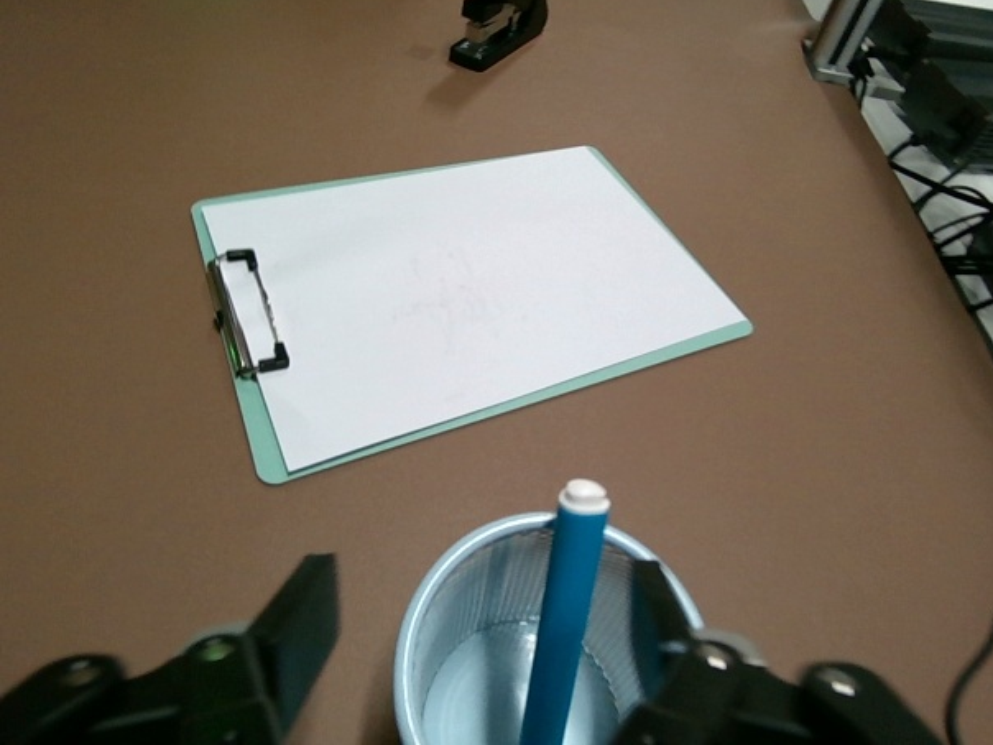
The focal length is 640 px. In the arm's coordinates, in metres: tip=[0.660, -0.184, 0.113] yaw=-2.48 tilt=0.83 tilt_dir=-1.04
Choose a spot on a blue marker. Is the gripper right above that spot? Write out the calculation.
Blue marker: pixel (559, 630)
Where the gripper would land: (466, 678)
Gap right in the picture: about 0.024 m
Gap up in the picture: about -0.001 m
Picture right, in the arm's axes = (cos(yaw), sin(yaw)) = (cos(-2.48), sin(-2.48)) = (-0.789, -0.614)
Picture up, in the arm's axes = (-sin(yaw), cos(yaw)) = (0.614, -0.789)
Move = gap right * picture right + gap up * picture up = 0.024 * (-0.789, -0.614) + (-0.001) * (0.614, -0.789) = (-0.020, -0.014) m
Goal = tip + move = (0.660, -0.184) + (-0.020, -0.014) = (0.640, -0.198) m
Distance to move = sqrt((-0.020)^2 + (-0.014)^2) = 0.024 m
Lined up (within 0.02 m)? 0.024 >= 0.02, so no
